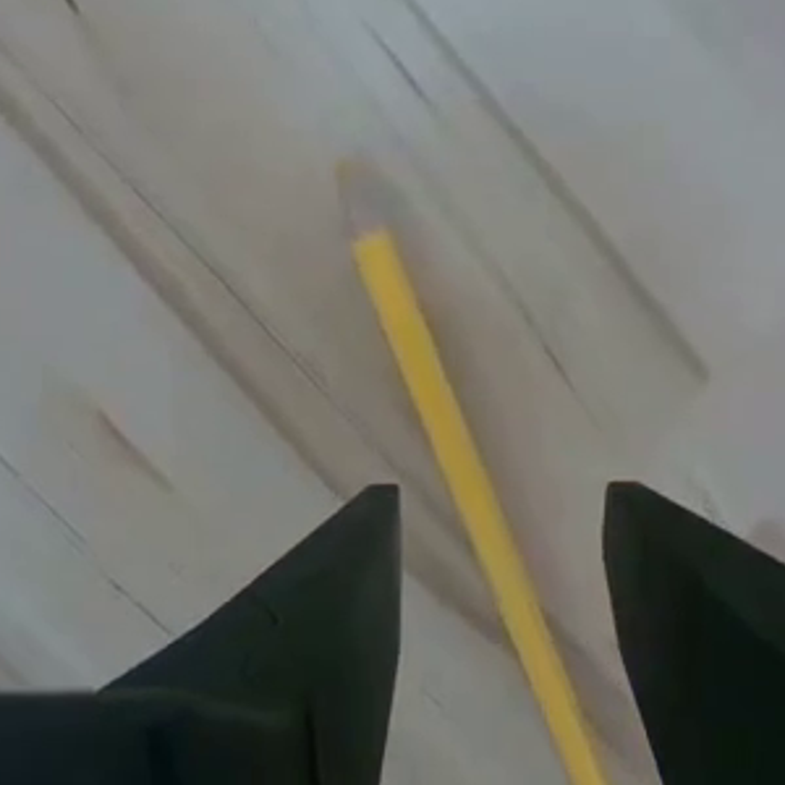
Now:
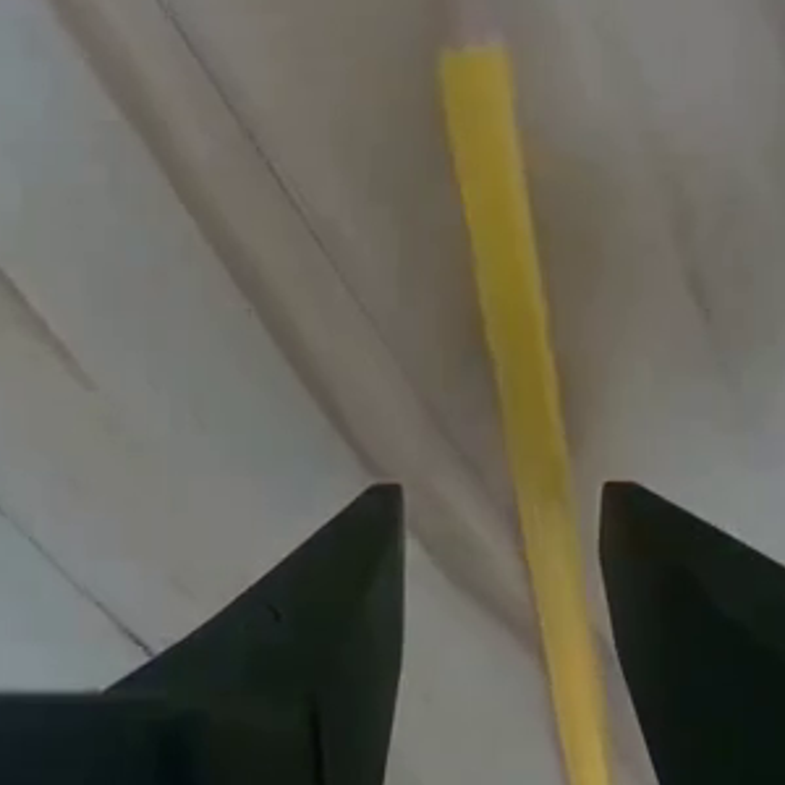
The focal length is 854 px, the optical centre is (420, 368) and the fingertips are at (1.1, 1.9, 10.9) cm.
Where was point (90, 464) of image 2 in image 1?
[176, 546]
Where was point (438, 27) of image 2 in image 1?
[344, 225]
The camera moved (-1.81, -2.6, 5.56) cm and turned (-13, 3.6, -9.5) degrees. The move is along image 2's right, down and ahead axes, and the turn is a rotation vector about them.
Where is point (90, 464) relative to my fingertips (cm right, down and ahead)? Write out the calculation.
In image 1: (176, 546)
Lens distortion: small
Corrected for the turn = (176, 546) rotated by (13, -3.6, 9.5) degrees = (111, 305)
Shift in y = 305 − 464 = -159 px
Pixels from centre = 305 − 368 = -63 px
Depth = (focal length × move down − pixels from centre × move ahead) / shift = (854 × (-2.6) − (-63) × 5.56) / (-159) = (-2220.4 − (-350.28)) / (-159) = -1870.12 / (-159) = 11.8 cm
Right of the camera = (x − centre x) × depth / focal length = (90 − 420) × 11.8 / 854 = -4.6 cm
Down from the camera = (y − centre y) × depth / focal length = (464 − 368) × 11.8 / 854 = 1.3 cm
Offset = (right, down, depth) − fingertips = (-4.6, 1.3, 11.8) − (1.1, 1.9, 10.9) = (-5.7, -0.6, 0.9) cm
Between the fingers? no
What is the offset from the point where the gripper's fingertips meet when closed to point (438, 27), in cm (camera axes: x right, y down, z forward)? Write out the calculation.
In image 1: (344, 225)
Lens distortion: small
Corrected for the turn = (344, 225) rotated by (13, -3.6, 9.5) degrees = (326, -3)
Shift in x = 326 − 438 = -112 px
Pixels from centre = 326 − 420 = -94 px
Depth = (focal length × move right − pixels from centre × move ahead) / shift = (854 × (-1.81) − (-94) × 5.56) / (-112) = (-1545.74 − (-522.64)) / (-112) = -1023.1 / (-112) = 9.1 cm
Right of the camera = (x − centre x) × depth / focal length = (438 − 420) × 9.1 / 854 = 0.2 cm
Down from the camera = (y − centre y) × depth / focal length = (27 − 368) × 9.1 / 854 = -3.6 cm
Offset = (right, down, depth) − fingertips = (0.2, -3.6, 9.1) − (1.1, 1.9, 10.9) = (-0.9, -5.5, -1.8) cm
Between the fingers? no
